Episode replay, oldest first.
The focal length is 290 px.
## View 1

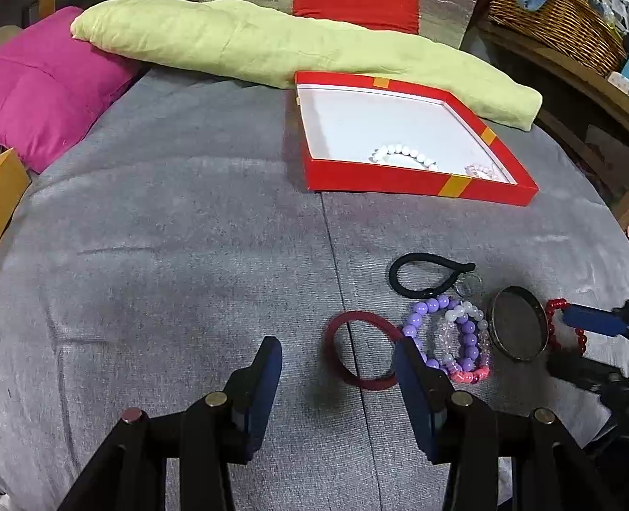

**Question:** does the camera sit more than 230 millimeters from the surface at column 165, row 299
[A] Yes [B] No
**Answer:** B

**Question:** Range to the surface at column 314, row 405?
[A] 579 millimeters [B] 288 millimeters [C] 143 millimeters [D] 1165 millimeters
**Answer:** C

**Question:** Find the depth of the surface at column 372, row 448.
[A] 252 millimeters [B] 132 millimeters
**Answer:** B

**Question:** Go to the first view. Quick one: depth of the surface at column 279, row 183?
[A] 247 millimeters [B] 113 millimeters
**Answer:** A

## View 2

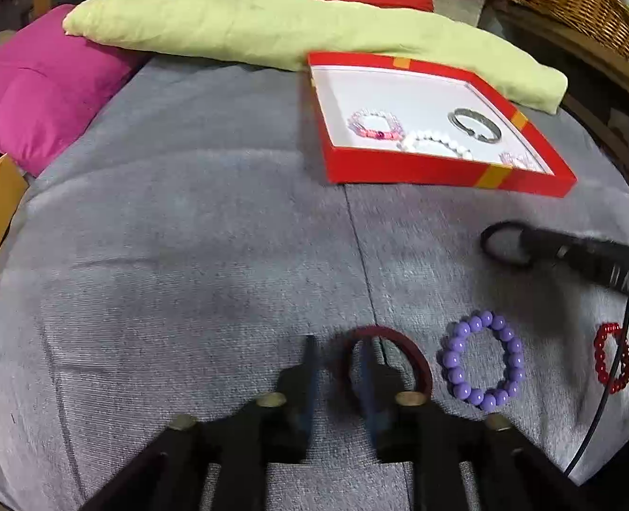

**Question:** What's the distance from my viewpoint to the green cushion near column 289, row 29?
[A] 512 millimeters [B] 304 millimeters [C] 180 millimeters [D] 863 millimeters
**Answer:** B

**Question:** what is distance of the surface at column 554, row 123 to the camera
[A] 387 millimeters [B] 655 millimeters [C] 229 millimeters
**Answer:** A

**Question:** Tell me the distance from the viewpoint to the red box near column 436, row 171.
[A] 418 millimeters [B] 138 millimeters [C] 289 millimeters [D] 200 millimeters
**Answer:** D

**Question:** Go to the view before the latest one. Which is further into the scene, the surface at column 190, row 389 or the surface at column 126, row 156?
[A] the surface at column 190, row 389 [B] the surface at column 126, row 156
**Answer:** B

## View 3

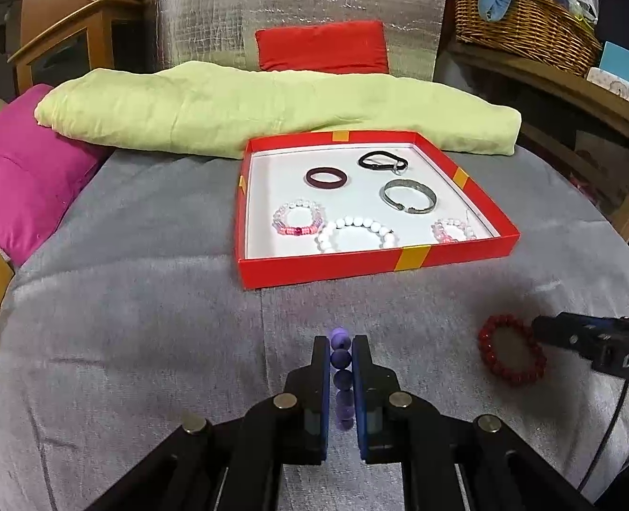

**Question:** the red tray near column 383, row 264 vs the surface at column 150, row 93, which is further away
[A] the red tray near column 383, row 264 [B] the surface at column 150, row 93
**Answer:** B

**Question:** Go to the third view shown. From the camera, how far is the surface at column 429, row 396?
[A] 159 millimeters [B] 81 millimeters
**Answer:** A

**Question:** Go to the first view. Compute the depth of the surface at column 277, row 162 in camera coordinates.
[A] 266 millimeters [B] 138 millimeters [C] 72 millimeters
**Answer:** A

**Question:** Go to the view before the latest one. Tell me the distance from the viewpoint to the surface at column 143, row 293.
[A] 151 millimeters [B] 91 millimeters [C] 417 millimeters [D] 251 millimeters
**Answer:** A

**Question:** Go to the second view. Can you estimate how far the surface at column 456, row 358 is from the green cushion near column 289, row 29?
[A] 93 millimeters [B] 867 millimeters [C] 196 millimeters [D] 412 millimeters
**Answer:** D

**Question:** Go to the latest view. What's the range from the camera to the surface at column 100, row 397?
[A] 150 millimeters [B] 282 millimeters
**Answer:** A

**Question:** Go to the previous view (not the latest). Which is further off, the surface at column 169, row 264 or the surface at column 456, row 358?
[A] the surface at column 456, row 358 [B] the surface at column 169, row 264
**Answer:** B

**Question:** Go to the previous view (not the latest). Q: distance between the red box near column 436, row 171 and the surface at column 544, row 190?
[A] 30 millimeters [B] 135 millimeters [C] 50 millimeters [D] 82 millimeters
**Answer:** B

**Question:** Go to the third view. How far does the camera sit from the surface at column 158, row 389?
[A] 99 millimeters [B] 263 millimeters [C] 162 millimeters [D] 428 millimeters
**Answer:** C

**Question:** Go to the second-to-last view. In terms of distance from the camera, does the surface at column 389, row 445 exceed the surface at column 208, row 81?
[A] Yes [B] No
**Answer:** B

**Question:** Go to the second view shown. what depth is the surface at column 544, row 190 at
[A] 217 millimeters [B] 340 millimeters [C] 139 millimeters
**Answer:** A

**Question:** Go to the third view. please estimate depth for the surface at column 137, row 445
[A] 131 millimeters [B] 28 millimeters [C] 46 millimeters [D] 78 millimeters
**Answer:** A

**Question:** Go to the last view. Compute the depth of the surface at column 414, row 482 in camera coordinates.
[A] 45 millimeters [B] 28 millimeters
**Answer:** A

